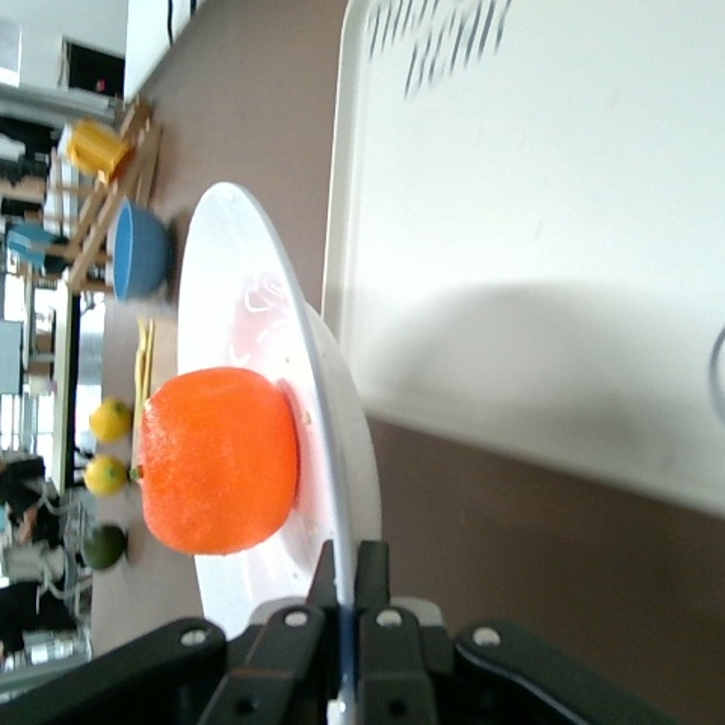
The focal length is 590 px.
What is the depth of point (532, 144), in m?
0.242
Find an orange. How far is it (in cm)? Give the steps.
Location: (221, 464)
Opposite edges: (217, 367), (222, 553)
Size in the image = √((222 − 217)² + (553 − 367)²) = 186 px
Real size ≈ 6.8 cm
Depth = focal length × real size / size in the image = 590 × 6.8 / 186 = 21.6 cm
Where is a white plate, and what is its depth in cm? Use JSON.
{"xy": [245, 313], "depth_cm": 24.8}
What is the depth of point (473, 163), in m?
0.272
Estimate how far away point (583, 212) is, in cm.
21.9
